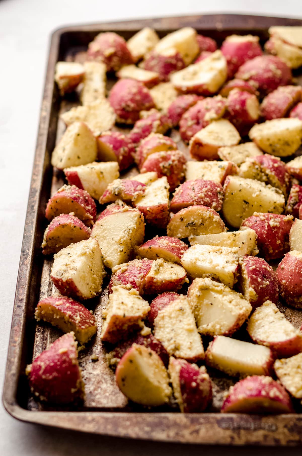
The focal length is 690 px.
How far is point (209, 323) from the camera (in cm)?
46.3
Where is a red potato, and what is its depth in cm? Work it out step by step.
Location: (257, 397)
Opposite edges: (226, 397), (289, 397)
Apparent size = 289 - 226 = 63 px
Physical size ≈ 3.8 cm
Distance from the camera = focal length * physical size / apparent size = 690 * 3.8 / 63 = 41.6 cm
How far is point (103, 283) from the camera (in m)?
0.51
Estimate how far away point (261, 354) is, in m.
0.44
